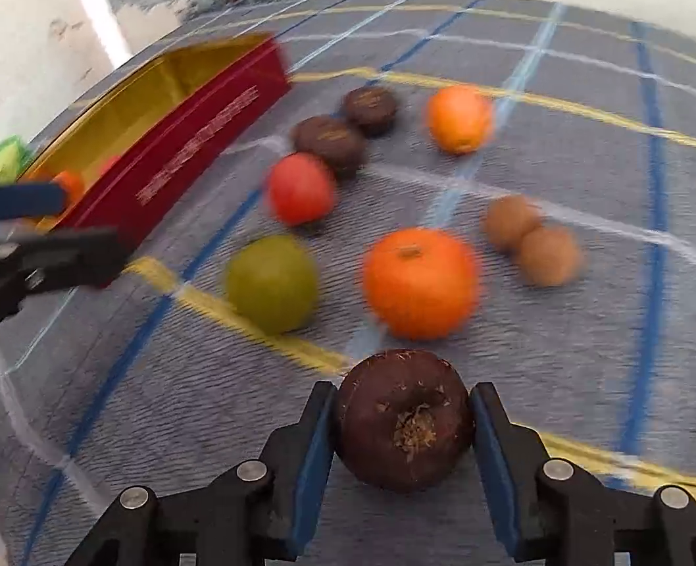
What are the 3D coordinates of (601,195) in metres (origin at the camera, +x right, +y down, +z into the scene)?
(0.127, -0.046, 0.173)

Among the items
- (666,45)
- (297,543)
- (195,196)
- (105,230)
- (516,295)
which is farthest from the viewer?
(666,45)

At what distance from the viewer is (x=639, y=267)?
14.4 cm

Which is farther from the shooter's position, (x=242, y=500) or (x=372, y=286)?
(x=372, y=286)

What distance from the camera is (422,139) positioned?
22.7 cm

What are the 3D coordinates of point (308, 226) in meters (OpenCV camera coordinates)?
(-0.020, -0.028, 0.201)

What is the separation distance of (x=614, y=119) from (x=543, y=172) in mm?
91

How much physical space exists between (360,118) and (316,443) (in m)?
0.19

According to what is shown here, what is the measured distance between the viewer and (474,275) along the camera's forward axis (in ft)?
0.44

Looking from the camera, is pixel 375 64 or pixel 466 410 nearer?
pixel 466 410

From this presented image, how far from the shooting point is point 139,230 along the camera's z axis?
0.740 ft

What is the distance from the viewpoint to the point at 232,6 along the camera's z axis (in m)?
0.75

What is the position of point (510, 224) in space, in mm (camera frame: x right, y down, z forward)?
(65, -24, 153)

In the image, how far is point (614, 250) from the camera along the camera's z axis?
0.15 m

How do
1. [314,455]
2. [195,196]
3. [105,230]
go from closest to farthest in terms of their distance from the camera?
[314,455] → [105,230] → [195,196]

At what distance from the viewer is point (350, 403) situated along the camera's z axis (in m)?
0.10

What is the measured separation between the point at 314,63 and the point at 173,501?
1.215 feet

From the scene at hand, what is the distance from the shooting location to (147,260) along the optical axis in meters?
0.20

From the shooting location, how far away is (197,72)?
1.173ft

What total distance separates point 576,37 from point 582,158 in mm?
232

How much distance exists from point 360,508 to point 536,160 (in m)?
0.19

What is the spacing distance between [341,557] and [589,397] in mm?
101

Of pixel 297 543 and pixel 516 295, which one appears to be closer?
pixel 297 543
